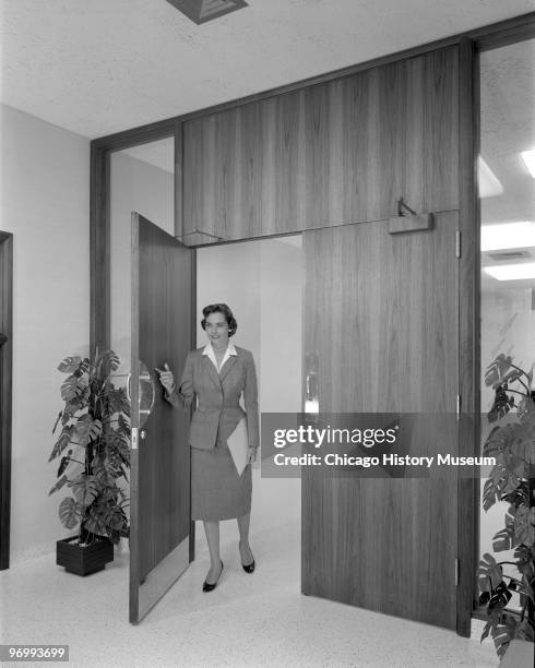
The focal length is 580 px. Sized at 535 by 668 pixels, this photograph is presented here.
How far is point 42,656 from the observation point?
8.26 ft

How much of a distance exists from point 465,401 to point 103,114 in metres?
2.82

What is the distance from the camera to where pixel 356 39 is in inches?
112

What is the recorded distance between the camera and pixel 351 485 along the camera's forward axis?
3.04 m

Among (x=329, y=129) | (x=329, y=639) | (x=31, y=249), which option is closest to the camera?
(x=329, y=639)

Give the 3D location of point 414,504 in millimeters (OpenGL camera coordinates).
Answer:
(727, -846, -2867)

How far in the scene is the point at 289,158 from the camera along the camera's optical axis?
329cm

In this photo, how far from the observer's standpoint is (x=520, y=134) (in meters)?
2.70

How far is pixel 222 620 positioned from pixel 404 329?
171cm

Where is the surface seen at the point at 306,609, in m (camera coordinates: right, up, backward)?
(0.20, -1.43, -2.99)

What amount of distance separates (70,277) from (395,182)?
2.31m

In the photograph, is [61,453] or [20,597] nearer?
[20,597]

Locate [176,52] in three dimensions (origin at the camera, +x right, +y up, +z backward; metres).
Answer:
(-0.47, 1.45, -2.98)

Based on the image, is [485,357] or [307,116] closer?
[485,357]

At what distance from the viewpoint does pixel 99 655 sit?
8.30 ft

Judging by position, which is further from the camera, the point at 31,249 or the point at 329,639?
the point at 31,249

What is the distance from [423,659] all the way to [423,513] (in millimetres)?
632

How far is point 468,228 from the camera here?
9.04ft

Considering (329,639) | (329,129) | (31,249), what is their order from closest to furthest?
(329,639)
(329,129)
(31,249)

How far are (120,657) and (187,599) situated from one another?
24.7 inches

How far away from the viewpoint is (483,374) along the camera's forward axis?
2770mm

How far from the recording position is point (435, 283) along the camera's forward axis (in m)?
2.84

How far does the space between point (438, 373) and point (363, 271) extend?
66 cm
